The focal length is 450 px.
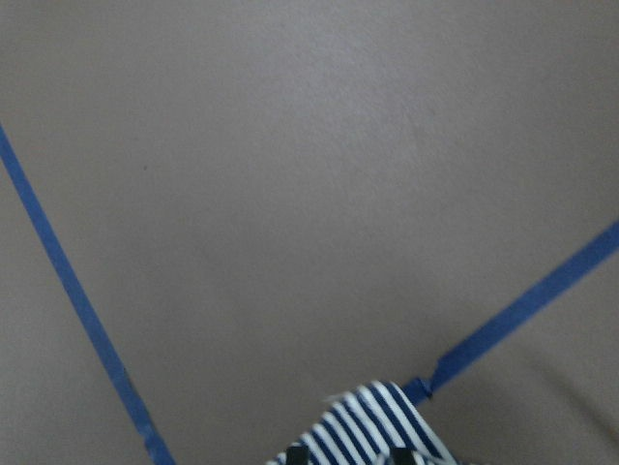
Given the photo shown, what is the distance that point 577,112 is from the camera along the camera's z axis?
0.220 m

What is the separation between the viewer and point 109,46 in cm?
30.2

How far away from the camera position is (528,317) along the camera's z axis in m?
0.202

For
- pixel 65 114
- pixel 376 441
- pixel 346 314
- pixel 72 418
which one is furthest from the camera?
pixel 65 114

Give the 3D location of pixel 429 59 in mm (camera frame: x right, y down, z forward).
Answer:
(65, -94, 244)

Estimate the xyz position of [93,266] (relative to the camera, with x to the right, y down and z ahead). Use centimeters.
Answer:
(-12.7, 2.1, 26.2)

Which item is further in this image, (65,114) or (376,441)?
(65,114)

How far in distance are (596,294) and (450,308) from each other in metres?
0.063

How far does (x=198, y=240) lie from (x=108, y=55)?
0.497 ft

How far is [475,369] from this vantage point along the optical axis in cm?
20.2

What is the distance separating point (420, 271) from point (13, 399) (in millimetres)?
240

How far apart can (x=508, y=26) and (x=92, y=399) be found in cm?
30.2

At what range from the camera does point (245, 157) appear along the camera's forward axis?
0.257m

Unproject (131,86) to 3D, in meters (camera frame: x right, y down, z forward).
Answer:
(-0.116, -0.093, 0.289)

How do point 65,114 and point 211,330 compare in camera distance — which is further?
point 65,114

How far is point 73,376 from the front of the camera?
249 millimetres

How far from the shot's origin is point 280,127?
255 millimetres

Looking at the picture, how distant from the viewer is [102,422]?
0.238 meters

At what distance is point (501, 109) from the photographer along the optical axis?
228 mm

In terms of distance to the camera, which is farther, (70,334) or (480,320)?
(70,334)

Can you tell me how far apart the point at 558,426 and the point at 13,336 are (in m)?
0.293

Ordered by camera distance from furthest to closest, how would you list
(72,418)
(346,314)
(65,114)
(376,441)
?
(65,114)
(72,418)
(346,314)
(376,441)

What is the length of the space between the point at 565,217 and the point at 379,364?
11.1cm
